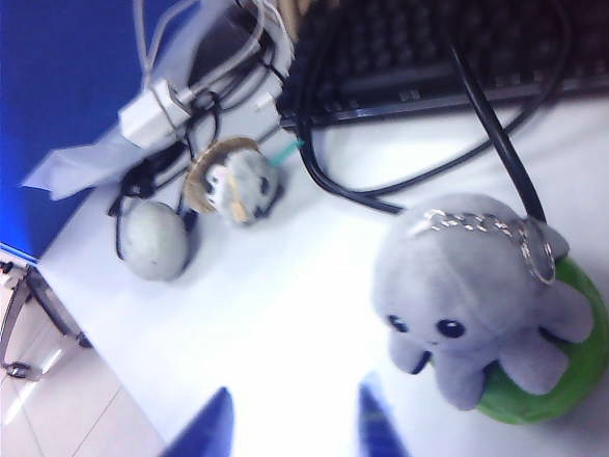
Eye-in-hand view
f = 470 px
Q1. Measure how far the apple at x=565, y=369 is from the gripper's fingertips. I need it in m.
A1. 0.112

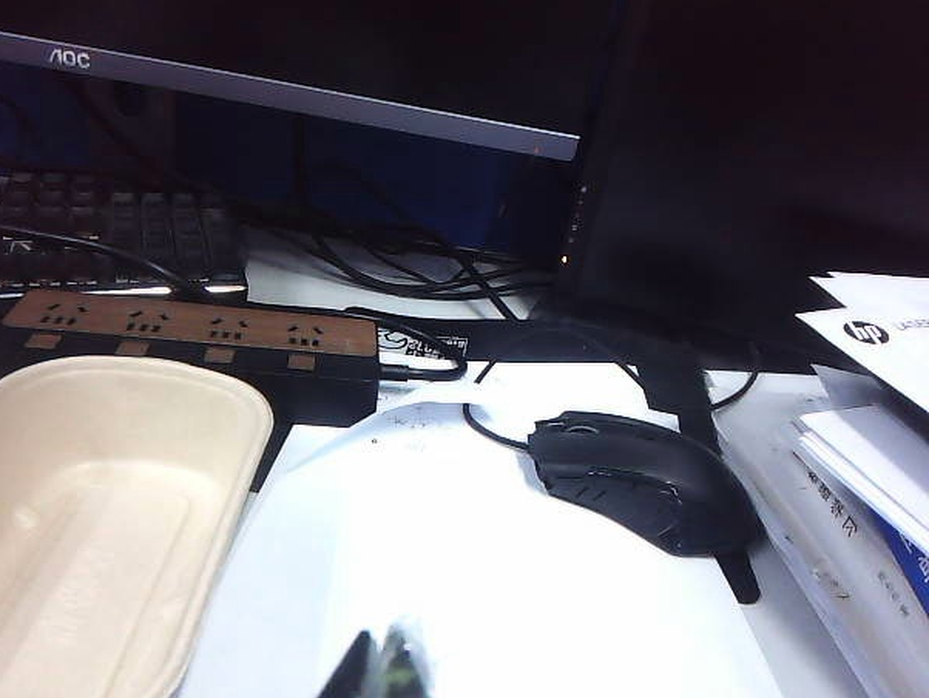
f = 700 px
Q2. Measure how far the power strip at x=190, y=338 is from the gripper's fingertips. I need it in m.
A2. 0.309

